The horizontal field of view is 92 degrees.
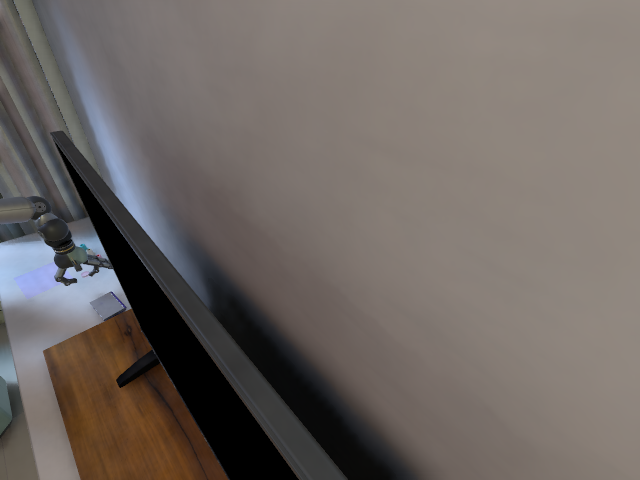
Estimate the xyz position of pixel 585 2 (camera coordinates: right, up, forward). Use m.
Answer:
(0.127, 0.113, 0.148)

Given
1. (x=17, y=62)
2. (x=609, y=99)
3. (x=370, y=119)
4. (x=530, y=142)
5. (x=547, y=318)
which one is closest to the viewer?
(x=609, y=99)

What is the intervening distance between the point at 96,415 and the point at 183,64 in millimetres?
915

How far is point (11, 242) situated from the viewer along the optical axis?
1.382 meters

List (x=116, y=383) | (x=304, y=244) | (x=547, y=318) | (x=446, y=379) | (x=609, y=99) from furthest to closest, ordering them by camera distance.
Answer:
1. (x=116, y=383)
2. (x=304, y=244)
3. (x=446, y=379)
4. (x=547, y=318)
5. (x=609, y=99)

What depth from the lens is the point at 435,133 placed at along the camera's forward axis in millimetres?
226

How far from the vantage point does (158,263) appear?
341mm

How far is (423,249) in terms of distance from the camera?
27.4 centimetres

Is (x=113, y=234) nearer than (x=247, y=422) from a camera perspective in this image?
No

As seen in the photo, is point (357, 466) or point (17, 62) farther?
point (17, 62)

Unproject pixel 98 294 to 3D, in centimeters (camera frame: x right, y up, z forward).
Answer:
(-84.6, -20.8, 118.5)

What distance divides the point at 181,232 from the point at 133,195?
0.444 meters

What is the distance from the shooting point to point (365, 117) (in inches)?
10.41

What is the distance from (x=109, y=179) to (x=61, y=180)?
0.270 m

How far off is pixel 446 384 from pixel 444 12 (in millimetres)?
320

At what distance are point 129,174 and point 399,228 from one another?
3.496ft

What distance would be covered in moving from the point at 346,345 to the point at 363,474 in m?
0.317

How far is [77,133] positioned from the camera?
138.0 centimetres

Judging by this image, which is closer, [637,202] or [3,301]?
[637,202]

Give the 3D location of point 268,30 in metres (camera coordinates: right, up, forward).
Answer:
(-0.051, 0.208, 0.309)

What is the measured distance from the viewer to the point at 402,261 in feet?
0.976

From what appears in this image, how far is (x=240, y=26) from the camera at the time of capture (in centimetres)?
33.7

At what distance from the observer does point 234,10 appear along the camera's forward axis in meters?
0.334
